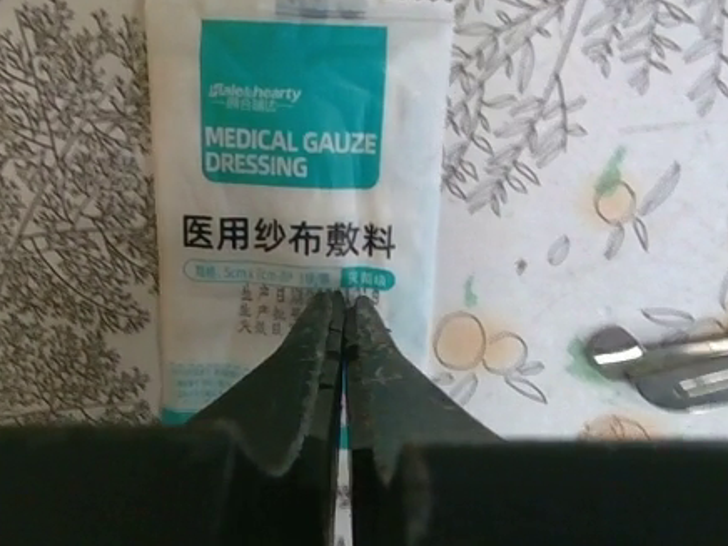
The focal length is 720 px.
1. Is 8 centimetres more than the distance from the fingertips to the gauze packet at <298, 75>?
Yep.
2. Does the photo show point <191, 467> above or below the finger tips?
Below.
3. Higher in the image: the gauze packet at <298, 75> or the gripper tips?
The gauze packet at <298, 75>.
